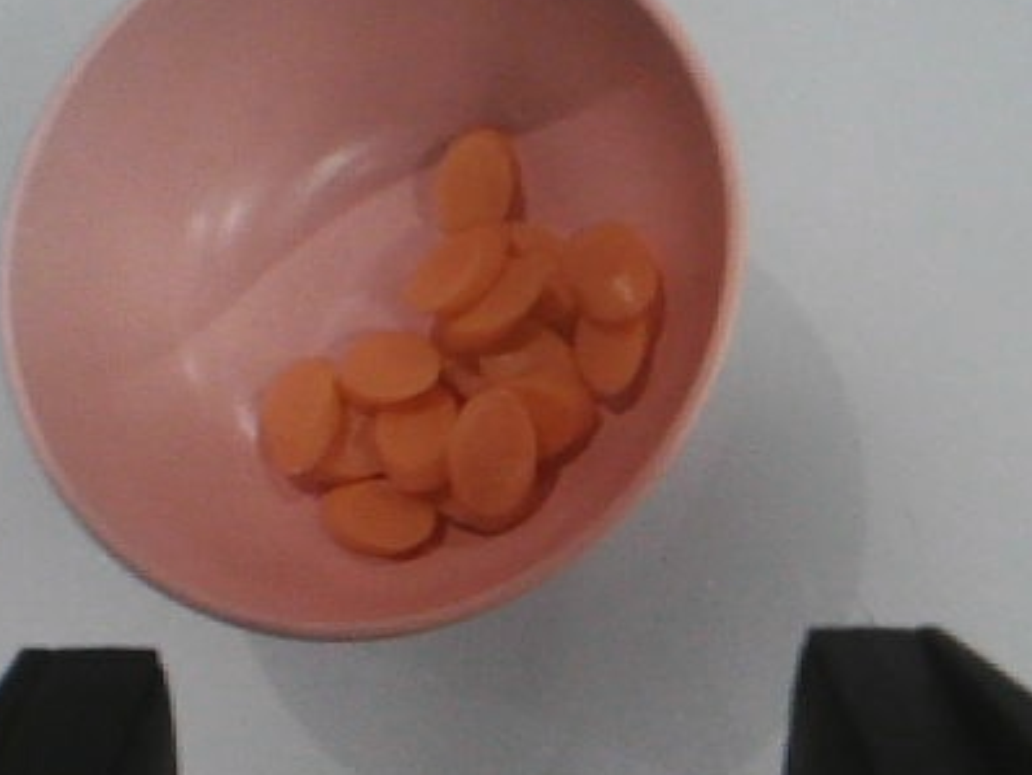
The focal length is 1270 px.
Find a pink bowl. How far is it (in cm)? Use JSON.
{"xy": [219, 213], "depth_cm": 27.8}
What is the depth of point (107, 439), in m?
0.254
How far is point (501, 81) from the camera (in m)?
0.269
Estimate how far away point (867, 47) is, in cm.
27.2
